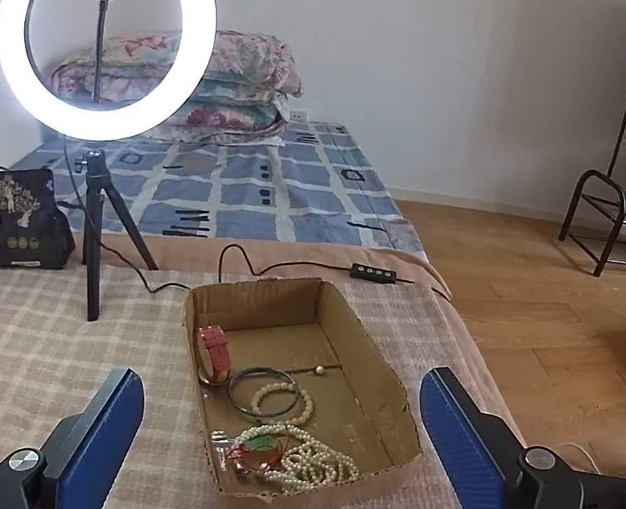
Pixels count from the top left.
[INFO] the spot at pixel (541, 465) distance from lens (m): 0.070
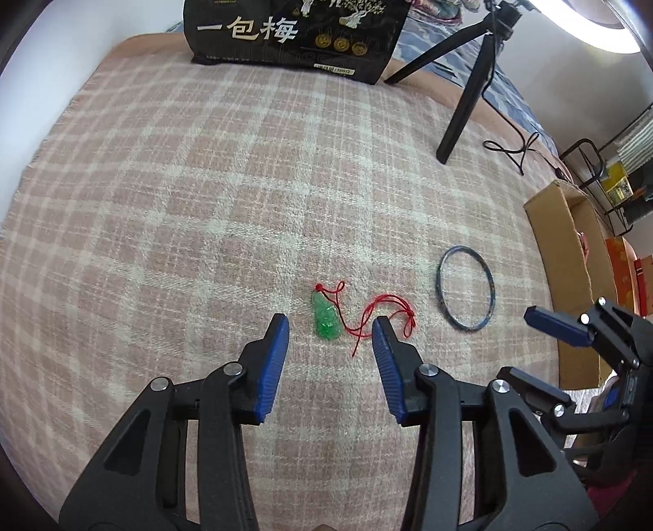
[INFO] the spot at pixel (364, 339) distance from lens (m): 0.150
